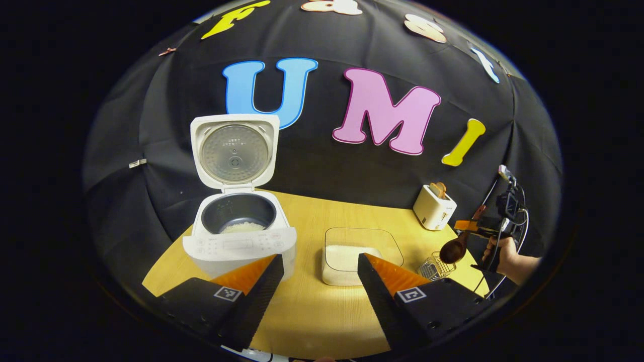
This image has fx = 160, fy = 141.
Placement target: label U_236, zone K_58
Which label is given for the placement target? The label given for the placement target is U_236.
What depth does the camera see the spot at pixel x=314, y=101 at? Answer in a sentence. By my estimate, the spot at pixel x=314, y=101 is 442 mm from the camera.
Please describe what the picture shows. A wide-angle view shows a two-jawed gripper over a wooden table holding several kitchen items, with colorful letters on a black curtain behind it and a hand at the right.
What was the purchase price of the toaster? The photo cannot show that.
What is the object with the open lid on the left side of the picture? It is a white rice cooker.
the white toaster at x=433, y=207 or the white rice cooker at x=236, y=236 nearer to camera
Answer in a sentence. In the depth comparison of the white toaster at x=433, y=207 and the white rice cooker at x=236, y=236, the closer one is the white rice cooker.
